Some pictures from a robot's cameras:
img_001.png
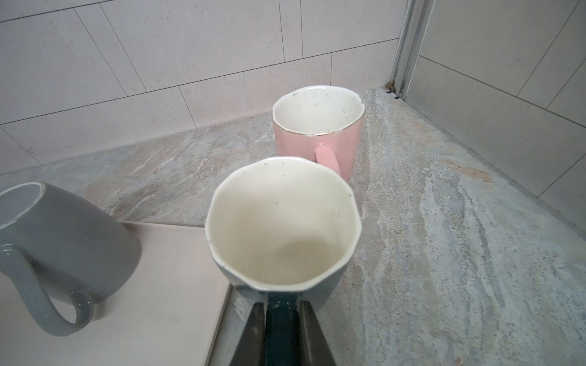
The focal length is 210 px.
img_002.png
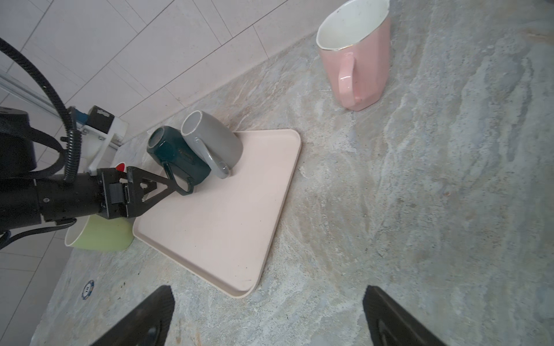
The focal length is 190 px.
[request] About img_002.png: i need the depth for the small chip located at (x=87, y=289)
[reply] around 48.6 centimetres
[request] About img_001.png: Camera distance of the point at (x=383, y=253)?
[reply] around 21.1 centimetres
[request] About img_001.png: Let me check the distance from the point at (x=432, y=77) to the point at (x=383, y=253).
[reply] around 38.1 centimetres
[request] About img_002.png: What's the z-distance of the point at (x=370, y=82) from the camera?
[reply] around 25.6 centimetres
